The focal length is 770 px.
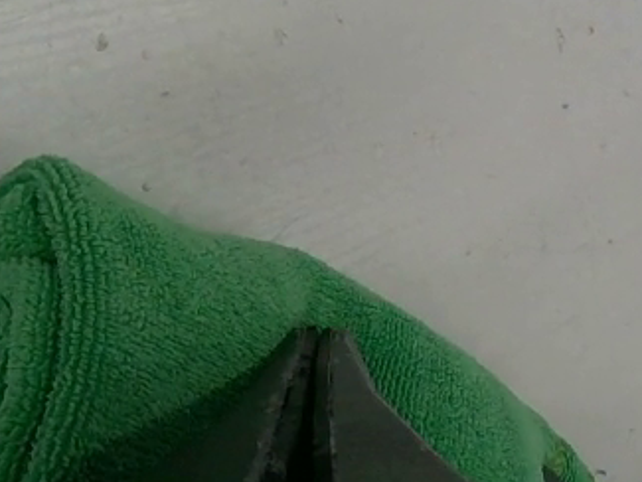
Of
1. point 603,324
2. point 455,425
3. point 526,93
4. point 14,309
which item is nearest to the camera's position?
point 14,309

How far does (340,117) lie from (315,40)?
20 mm

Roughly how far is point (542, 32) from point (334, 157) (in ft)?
0.272

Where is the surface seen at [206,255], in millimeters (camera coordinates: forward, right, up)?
(133, -19, -2)

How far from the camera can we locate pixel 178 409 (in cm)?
11.9

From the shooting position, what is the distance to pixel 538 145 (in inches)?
8.91

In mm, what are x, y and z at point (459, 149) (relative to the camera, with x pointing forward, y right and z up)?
(210, 38, 25)

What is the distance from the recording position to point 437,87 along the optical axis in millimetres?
205

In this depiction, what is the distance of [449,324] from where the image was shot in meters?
0.212

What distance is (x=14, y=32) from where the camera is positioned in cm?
14.9

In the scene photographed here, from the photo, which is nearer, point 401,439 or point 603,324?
point 401,439

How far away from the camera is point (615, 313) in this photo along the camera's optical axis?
25.0 centimetres

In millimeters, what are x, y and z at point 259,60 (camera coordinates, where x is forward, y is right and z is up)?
(176, -14, 41)

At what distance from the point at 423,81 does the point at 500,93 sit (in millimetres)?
28

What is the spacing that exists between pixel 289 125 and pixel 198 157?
24mm

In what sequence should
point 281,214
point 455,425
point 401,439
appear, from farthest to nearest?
point 281,214
point 455,425
point 401,439

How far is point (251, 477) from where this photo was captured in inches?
3.18

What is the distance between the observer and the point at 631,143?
9.82 inches

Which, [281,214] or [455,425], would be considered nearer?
[455,425]

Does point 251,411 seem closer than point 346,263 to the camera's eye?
Yes

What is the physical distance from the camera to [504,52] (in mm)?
217

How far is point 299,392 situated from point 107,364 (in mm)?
28

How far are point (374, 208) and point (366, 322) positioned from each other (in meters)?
0.050
